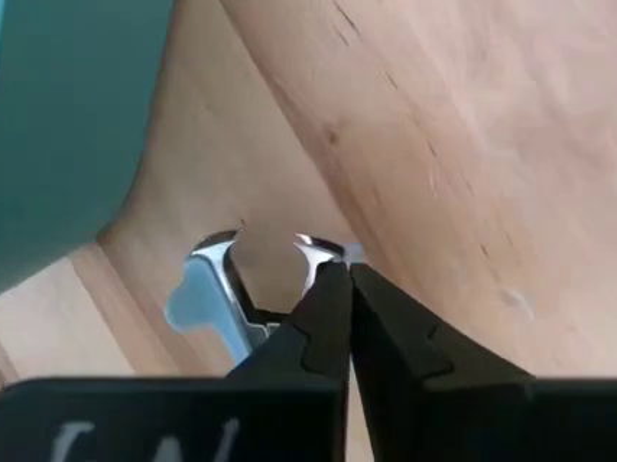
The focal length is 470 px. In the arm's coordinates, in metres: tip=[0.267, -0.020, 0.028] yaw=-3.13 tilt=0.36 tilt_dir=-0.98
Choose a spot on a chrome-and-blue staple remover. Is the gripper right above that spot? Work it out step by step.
Chrome-and-blue staple remover: pixel (210, 289)
Spot straight below the gripper: (366, 261)
Error right in the image ~ -0.047 m
Error up in the image ~ -0.007 m
Image right, in the arm's axes = (cos(yaw), sin(yaw)) = (cos(-3.13), sin(-3.13)) = (-1.000, -0.012)
Image up, in the arm's axes = (-sin(yaw), cos(yaw)) = (0.012, -1.000)
Move = error right * image right + error up * image up = -0.047 * (-1.000, -0.012) + (-0.007) * (0.012, -1.000) = (0.047, 0.008) m
Goal = tip + move = (0.267, -0.020) + (0.047, 0.008) = (0.314, -0.012) m
Length of the move = sqrt(0.047**2 + 0.008**2) = 0.048 m
Lined up (within 0.02 m)? 0.048 >= 0.02, so no
